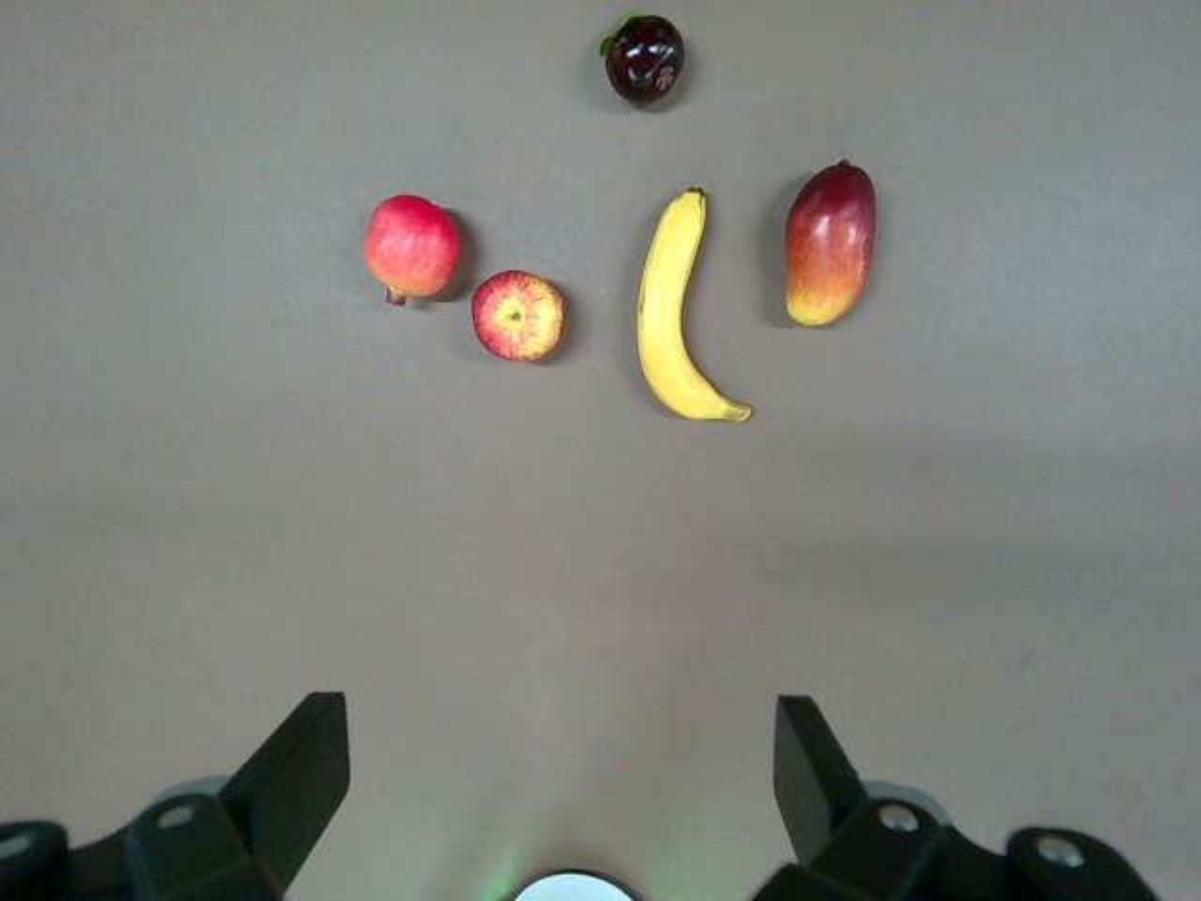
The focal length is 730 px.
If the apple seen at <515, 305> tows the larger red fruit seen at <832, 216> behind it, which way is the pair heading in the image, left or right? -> left
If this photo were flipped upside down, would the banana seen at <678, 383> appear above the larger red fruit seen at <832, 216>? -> yes
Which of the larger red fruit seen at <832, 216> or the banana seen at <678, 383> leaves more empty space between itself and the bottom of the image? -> the larger red fruit
